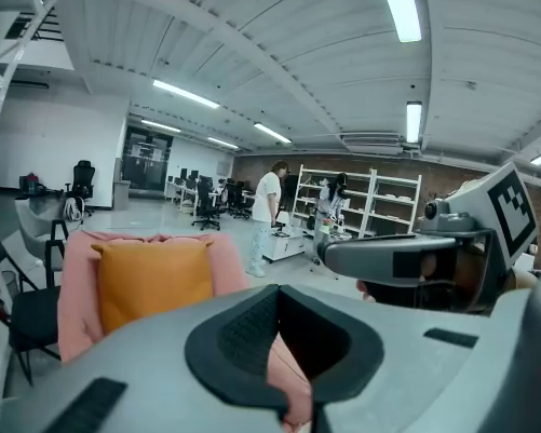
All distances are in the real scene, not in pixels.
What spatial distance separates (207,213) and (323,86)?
3.364 meters

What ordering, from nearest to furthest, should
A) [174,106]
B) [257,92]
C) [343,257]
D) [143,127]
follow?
[343,257] < [257,92] < [174,106] < [143,127]

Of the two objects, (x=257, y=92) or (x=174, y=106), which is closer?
(x=257, y=92)

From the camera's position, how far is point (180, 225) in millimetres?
3393

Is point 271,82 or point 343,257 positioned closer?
point 343,257

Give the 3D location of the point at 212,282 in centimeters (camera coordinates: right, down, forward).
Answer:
(-22.8, 25.9, 59.9)

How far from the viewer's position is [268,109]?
3212 millimetres

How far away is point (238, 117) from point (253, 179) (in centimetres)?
220.5

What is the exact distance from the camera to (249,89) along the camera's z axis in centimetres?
247.5

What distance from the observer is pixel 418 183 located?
8.253ft

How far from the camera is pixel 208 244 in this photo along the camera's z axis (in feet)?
1.932

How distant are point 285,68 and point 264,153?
142.22 inches

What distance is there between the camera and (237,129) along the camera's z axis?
15.311ft

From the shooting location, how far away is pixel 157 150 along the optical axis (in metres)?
4.524

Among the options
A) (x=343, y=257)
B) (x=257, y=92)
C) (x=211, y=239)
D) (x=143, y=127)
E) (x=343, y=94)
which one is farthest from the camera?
(x=143, y=127)

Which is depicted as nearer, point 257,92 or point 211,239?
point 211,239

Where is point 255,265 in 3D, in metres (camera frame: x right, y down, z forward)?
(-0.201, 0.643, 2.103)

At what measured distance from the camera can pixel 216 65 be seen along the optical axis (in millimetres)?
1857

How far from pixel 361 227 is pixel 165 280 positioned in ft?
12.386

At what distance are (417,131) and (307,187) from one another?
3.254 meters

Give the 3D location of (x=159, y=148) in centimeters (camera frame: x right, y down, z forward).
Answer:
(-369.9, -220.1, 453.5)

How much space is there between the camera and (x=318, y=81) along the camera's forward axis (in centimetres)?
196.1

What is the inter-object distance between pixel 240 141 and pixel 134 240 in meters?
5.576
